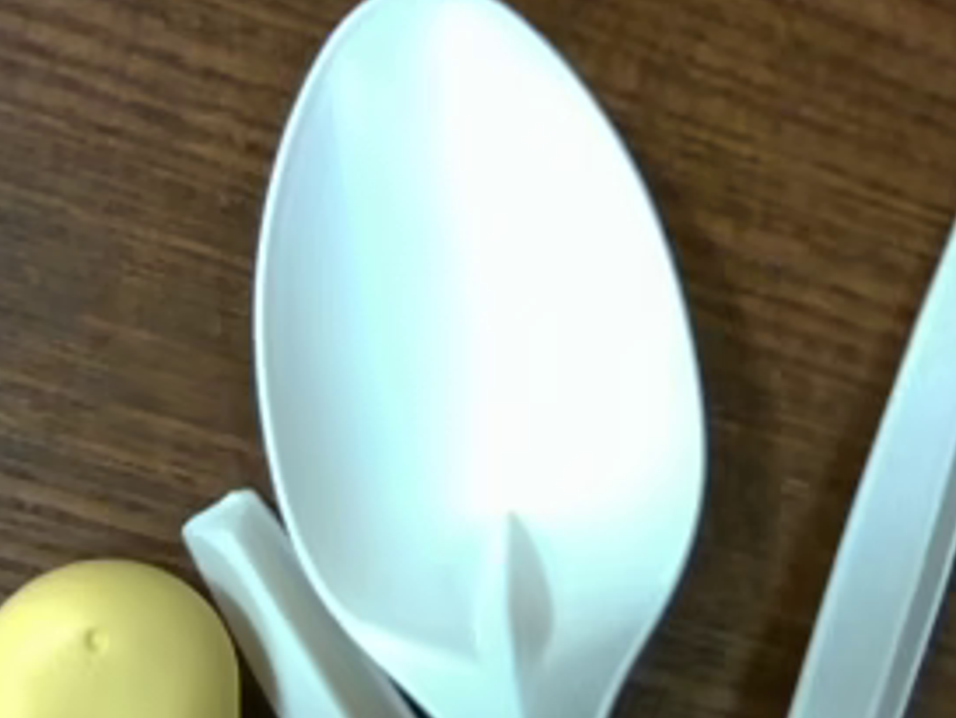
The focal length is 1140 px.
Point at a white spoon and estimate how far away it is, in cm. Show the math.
Position in the image: (481, 404)
Edge pixels: (327, 603), (691, 531)
Apparent size = √((691 - 327)² + (603 - 531)²) = 371 px
Physical size ≈ 3.3 cm
Depth = focal length · physical size / apparent size = 1140 · 3.3 / 371 = 10.1 cm
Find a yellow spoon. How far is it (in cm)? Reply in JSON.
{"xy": [103, 695], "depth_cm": 9.4}
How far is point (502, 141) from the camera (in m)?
0.100
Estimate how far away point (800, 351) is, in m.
0.114
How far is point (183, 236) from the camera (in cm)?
10.4
